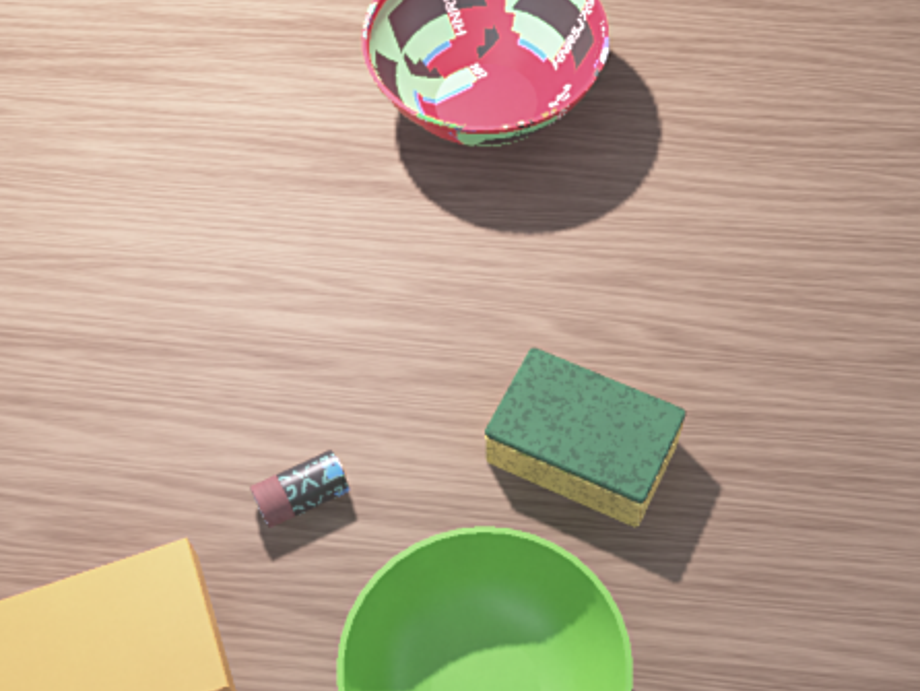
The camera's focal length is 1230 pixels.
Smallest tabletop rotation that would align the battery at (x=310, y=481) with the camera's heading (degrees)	66
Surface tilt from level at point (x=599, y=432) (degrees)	0
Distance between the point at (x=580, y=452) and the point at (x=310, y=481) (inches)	5.9
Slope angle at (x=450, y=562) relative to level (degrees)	64
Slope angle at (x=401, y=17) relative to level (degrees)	60
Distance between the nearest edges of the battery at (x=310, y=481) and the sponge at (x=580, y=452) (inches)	3.1
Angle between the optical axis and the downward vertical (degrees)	31
